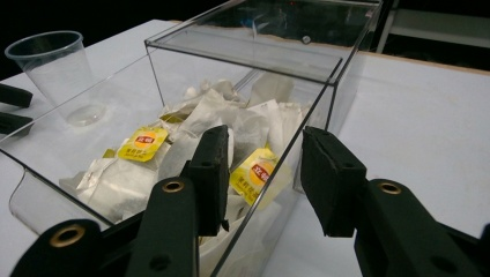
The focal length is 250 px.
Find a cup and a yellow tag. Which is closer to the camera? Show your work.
Cup: at (65, 64), depth ≈ 25.8 cm
Yellow tag: at (140, 147), depth ≈ 17.6 cm
Comparison: 17.6 < 25.8
Closer: yellow tag
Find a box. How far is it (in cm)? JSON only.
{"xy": [255, 66], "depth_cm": 16.1}
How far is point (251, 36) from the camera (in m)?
0.33
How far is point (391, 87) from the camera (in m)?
0.34
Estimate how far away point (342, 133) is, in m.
0.28
